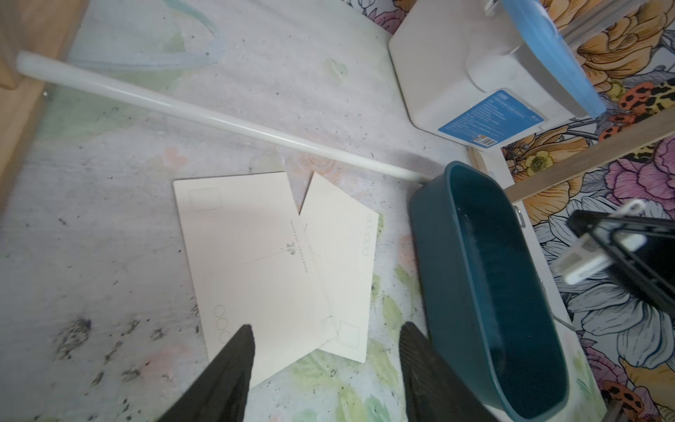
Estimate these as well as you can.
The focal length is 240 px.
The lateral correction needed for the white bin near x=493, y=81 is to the right.
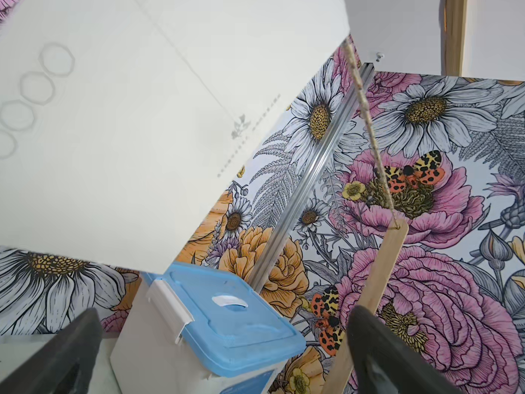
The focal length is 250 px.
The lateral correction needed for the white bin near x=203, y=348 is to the left.
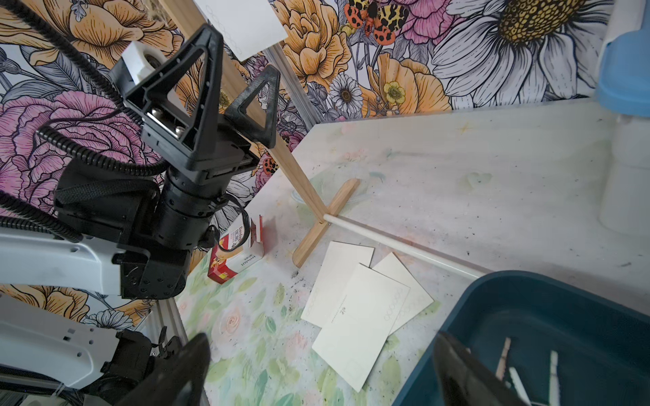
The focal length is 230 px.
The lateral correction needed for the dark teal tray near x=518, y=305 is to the right.
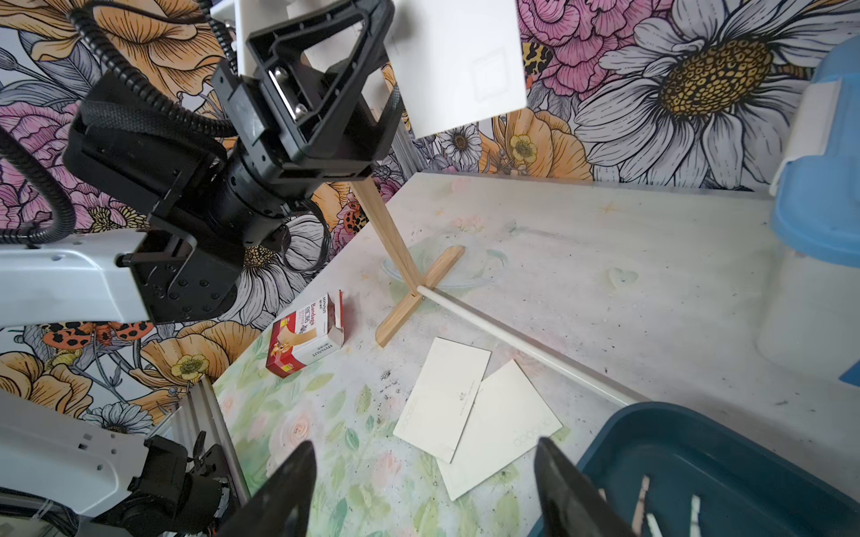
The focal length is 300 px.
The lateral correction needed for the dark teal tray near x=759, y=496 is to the right.
